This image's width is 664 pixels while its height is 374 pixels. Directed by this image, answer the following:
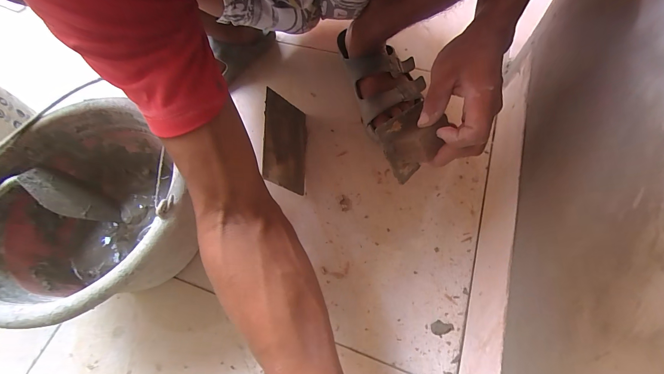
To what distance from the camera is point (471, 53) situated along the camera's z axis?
0.892ft

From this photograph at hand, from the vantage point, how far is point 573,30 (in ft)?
1.09

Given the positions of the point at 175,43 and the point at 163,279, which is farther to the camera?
the point at 163,279

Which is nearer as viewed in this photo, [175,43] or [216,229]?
[175,43]

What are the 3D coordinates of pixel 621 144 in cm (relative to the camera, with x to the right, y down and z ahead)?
(19.7, -2.9, 20.0)

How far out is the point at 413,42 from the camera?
0.59 meters

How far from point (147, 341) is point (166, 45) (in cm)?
36.5

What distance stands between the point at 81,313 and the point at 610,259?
0.41 m

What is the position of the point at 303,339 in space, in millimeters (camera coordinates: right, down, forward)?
(-24, 128, 247)

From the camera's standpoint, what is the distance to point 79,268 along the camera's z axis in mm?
372

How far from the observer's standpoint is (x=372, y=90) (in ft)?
1.64

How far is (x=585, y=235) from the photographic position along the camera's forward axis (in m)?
0.20

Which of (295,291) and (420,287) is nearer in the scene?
(295,291)

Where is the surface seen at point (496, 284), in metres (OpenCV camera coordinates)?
(0.181, 0.107, 0.322)

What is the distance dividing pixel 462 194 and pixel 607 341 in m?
0.30

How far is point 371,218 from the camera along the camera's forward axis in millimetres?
438

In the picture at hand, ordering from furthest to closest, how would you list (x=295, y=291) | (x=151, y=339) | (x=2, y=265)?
1. (x=151, y=339)
2. (x=2, y=265)
3. (x=295, y=291)

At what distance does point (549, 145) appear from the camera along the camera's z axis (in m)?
0.30

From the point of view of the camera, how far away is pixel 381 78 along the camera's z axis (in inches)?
19.55

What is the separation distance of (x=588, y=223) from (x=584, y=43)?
208mm

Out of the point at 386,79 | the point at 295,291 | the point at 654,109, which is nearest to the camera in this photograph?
the point at 654,109

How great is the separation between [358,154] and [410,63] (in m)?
0.19

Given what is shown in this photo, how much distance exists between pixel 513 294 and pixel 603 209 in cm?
12.2
